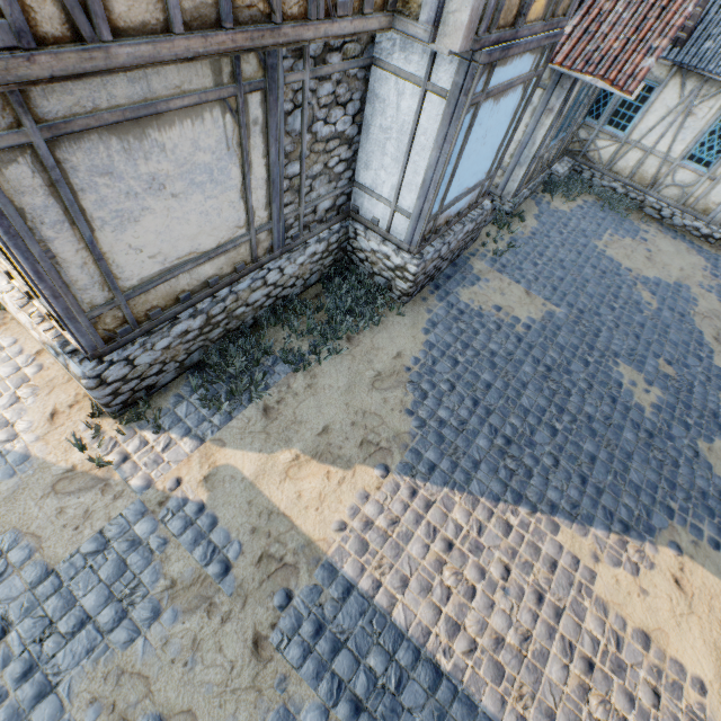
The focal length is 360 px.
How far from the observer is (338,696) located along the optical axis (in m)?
3.78

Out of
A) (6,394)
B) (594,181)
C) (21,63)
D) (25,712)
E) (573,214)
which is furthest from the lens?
(594,181)

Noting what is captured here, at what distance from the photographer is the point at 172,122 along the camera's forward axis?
11.6 ft

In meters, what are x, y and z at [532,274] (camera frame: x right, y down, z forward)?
(4.13, -2.07, 8.66)

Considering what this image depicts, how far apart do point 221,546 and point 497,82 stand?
286 inches

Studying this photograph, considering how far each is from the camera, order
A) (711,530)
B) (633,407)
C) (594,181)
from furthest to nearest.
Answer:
(594,181), (633,407), (711,530)

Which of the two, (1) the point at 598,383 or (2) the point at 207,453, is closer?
(2) the point at 207,453

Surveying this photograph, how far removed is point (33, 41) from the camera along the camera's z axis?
2.08m

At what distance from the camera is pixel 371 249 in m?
6.99

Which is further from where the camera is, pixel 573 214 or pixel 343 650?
pixel 573 214

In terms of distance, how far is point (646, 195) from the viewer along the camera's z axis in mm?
11430

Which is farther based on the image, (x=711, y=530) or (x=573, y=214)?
(x=573, y=214)

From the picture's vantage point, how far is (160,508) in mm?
4516

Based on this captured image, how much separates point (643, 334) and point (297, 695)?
915 centimetres

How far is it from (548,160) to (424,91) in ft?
25.5

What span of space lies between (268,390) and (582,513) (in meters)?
5.12

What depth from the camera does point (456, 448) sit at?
5.66 metres

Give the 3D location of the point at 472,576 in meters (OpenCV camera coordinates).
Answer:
(1.45, 2.78, 4.65)

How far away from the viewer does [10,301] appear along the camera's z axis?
15.6 feet

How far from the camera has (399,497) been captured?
5082 mm

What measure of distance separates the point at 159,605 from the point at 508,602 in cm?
414

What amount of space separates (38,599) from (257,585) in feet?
7.39

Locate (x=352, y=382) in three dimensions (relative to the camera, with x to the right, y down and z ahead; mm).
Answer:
(-142, 369, 6055)
